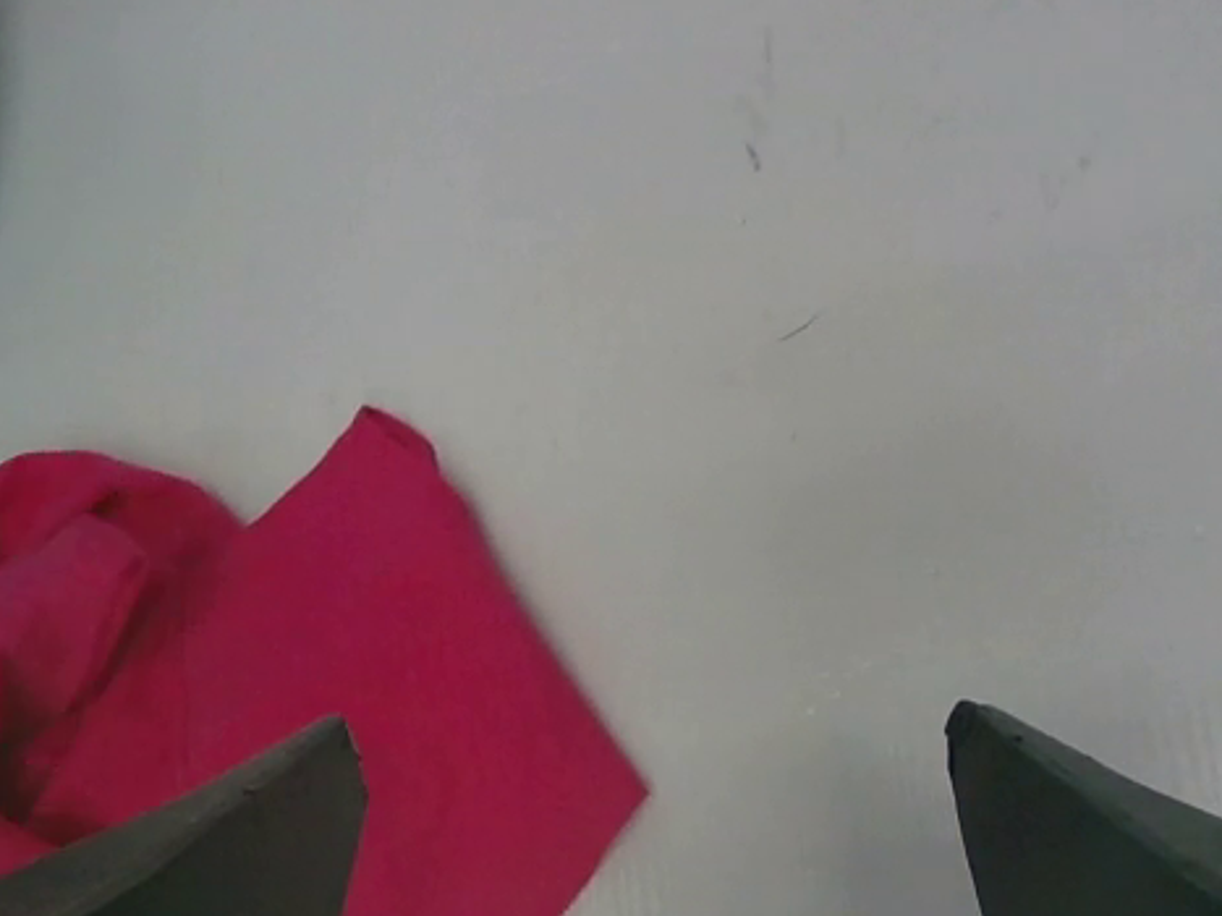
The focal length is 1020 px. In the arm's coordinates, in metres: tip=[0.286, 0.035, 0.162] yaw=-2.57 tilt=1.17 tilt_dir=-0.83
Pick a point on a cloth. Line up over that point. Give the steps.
Cloth: pixel (77, 642)
Where the gripper would land: (866, 798)
Error right in the picture ≈ -0.259 m
Error up in the picture ≈ 0.059 m
Picture right, in the arm's axes = (cos(yaw), sin(yaw)) = (cos(-2.57), sin(-2.57)) = (-0.841, -0.541)
Picture up, in the arm's axes = (-sin(yaw), cos(yaw)) = (0.541, -0.841)
Move = error right × picture right + error up × picture up = -0.259 × (-0.841, -0.541) + 0.059 × (0.541, -0.841) = (0.250, 0.091) m
Target = tip + move = (0.286, 0.035) + (0.250, 0.091) = (0.536, 0.126) m
Length of the move = √(0.250² + 0.091²) = 0.266 m
Already lined up (within 0.02 m)? 0.266 ≥ 0.02, so no
